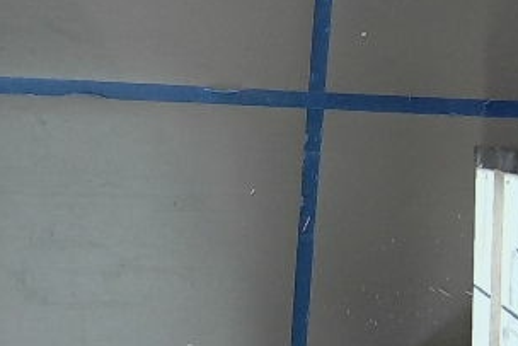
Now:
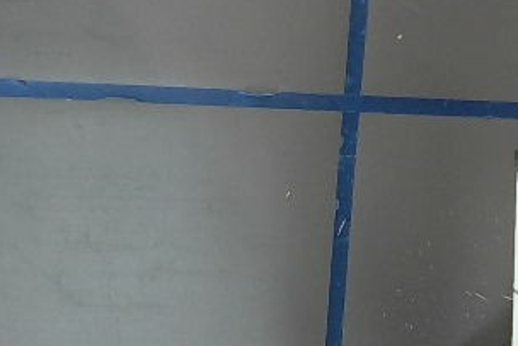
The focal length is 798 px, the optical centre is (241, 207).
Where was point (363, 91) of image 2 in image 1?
[327, 88]
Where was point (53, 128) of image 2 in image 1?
[16, 125]
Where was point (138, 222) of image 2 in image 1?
[103, 219]
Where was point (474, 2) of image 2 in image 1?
[436, 1]
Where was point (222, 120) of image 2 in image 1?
[186, 116]
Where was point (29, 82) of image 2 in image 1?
out of view
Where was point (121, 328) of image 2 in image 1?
[86, 325]
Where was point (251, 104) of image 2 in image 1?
[215, 101]
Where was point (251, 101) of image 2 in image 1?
[215, 98]
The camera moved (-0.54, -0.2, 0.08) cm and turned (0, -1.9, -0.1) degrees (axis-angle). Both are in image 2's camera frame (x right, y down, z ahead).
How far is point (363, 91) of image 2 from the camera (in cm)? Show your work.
Same point in image 1: (327, 88)
Lens distortion: small
Corrected for the turn = (327, 88) rotated by (0, 1.9, 0.1) degrees = (354, 88)
Disparity in x = 354 − 363 = -9 px, too small to triangulate
Depth by eye ≈ 45.3 cm
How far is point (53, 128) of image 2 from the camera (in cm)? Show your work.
Same point in image 1: (16, 125)
Lens distortion: small
Corrected for the turn = (16, 125) rotated by (0, 1.9, 0.1) degrees = (44, 125)
Disparity in x = 44 − 53 = -9 px, too small to triangulate
Depth by eye ≈ 45.9 cm
